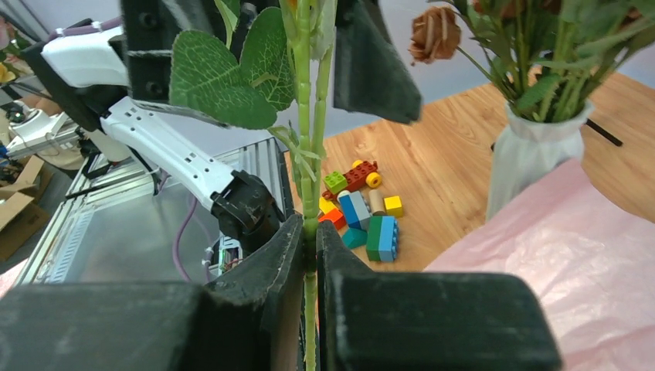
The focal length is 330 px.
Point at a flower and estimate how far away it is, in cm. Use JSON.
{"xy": [435, 30], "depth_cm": 26.2}
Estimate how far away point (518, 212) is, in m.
0.340
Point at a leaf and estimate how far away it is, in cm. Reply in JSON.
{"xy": [210, 88], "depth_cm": 11.1}
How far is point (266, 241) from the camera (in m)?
0.546
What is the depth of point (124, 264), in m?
0.644
